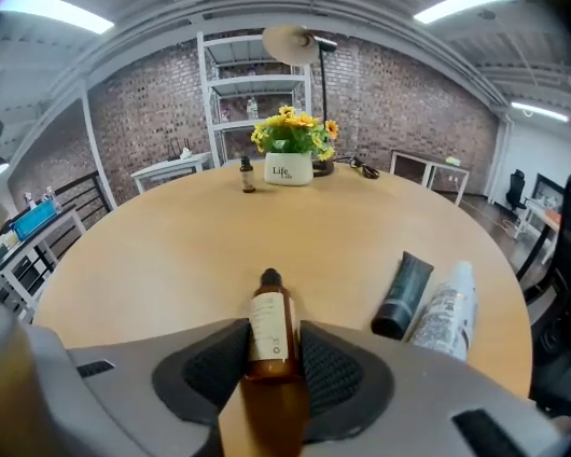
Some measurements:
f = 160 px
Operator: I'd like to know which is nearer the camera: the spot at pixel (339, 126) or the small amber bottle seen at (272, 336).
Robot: small amber bottle seen at (272, 336)
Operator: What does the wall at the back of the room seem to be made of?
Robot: Brick.
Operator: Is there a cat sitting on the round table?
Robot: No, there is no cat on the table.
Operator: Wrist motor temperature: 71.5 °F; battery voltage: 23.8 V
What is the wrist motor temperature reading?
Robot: 71.5 °F
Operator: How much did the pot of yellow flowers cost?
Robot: Can't tell from the photo.
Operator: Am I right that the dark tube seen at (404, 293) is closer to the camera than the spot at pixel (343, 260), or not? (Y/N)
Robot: Y.
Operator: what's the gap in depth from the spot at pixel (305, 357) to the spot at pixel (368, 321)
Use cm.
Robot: 2.3
